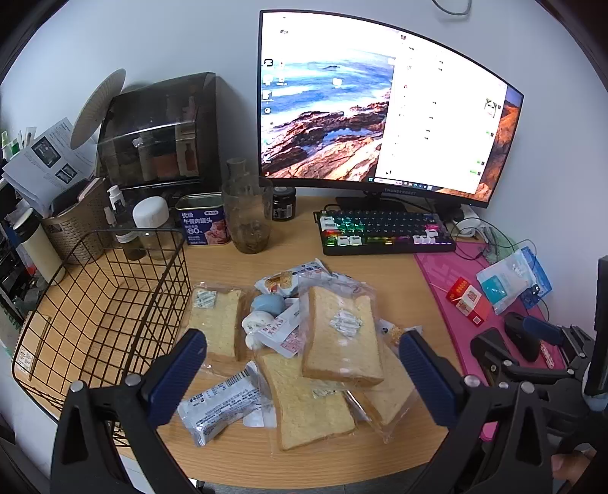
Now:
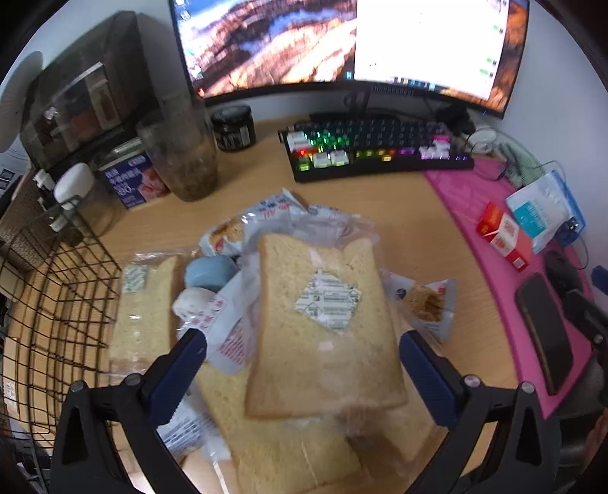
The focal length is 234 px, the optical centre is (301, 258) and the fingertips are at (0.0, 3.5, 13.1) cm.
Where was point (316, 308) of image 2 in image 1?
[339, 325]
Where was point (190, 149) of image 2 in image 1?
[258, 217]
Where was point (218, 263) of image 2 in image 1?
[277, 299]
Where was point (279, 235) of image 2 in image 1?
[322, 288]
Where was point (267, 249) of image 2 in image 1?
[316, 294]
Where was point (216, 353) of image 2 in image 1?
[279, 347]
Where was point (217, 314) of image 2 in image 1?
[279, 326]
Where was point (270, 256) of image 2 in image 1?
[317, 298]
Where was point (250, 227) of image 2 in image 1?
[295, 281]
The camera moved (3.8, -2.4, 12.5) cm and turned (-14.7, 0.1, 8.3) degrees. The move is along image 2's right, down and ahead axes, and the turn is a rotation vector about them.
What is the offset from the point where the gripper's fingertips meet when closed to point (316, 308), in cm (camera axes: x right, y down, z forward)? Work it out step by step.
In image 1: (339, 325)
Lens distortion: too large to triangulate
Depth ≈ 12.3 cm
Right of the camera = (x - centre x) × depth / focal length = (316 - 301) × 12.3 / 234 = 0.8 cm
Down from the camera = (y - centre y) × depth / focal length = (308 - 258) × 12.3 / 234 = 2.6 cm
Offset = (right, down, depth) - fingertips = (0.8, 2.6, 12.3) - (0.0, 3.5, 13.1) = (0.8, -0.9, -0.8) cm
Between the fingers? maybe
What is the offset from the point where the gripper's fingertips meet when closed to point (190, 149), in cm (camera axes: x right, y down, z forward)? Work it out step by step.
In image 1: (258, 217)
Lens distortion: too large to triangulate
Depth ≈ 22.0 cm
Right of the camera ≈ -12.4 cm
Down from the camera ≈ -12.2 cm
Offset = (right, down, depth) - fingertips = (-12.4, -12.2, 22.0) - (0.0, 3.5, 13.1) = (-12.4, -15.7, 8.9) cm
Between the fingers? no
